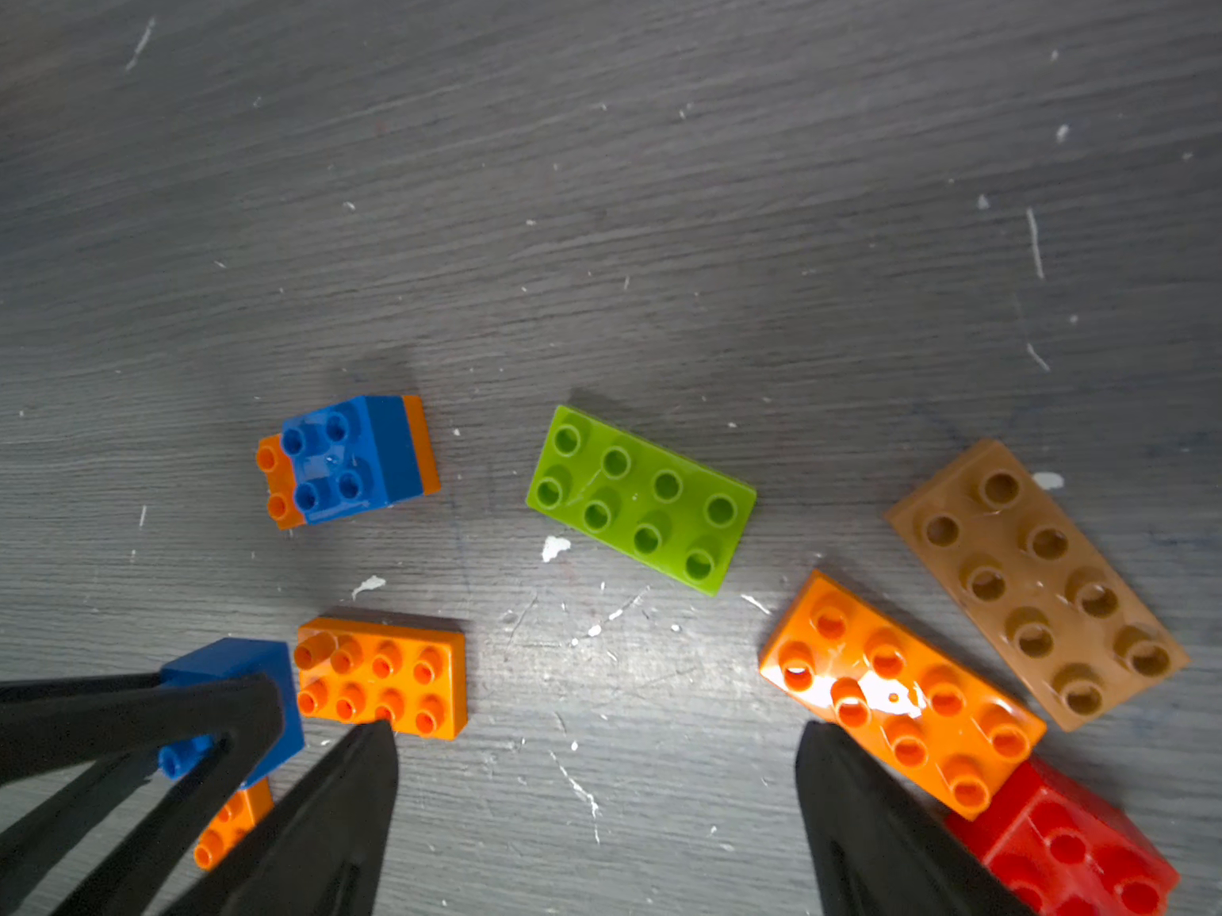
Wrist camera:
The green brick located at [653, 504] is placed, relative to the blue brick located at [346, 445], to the right in this shot.
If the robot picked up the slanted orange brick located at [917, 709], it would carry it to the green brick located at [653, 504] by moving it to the left in the frame.
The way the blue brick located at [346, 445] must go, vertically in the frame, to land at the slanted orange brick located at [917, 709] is down.
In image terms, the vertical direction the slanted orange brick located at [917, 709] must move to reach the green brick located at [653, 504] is up.
